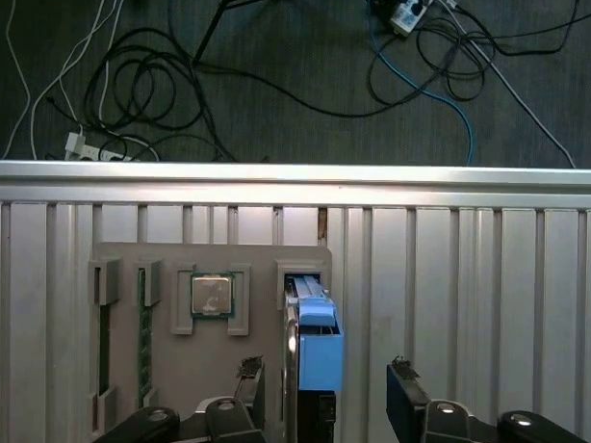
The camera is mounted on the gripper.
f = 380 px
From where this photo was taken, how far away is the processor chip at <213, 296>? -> 12.3 inches
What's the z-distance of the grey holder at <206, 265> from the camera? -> 12.7 inches
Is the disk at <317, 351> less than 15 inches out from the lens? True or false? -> true
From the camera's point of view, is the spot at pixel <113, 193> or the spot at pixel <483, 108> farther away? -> the spot at pixel <483, 108>
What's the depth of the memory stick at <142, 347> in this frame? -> 11.9 inches
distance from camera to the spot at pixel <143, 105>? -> 45.7 inches
